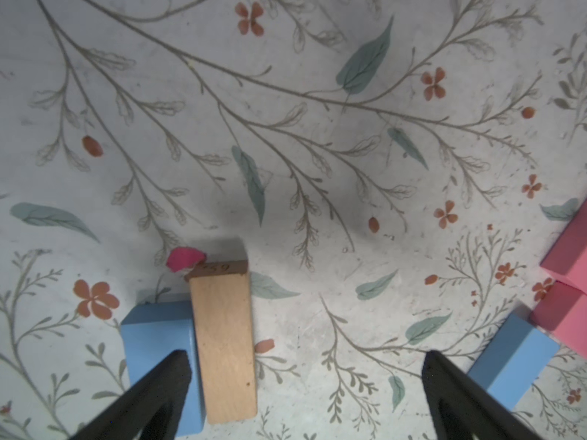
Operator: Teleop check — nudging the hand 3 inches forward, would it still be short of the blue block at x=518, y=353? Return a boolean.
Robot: false
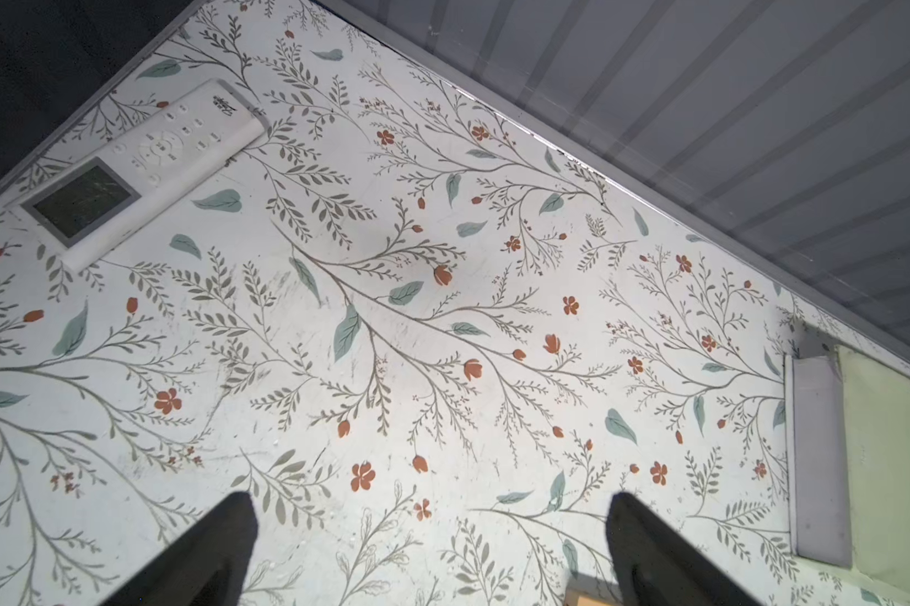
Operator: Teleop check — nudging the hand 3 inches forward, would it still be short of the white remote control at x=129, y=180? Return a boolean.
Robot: true
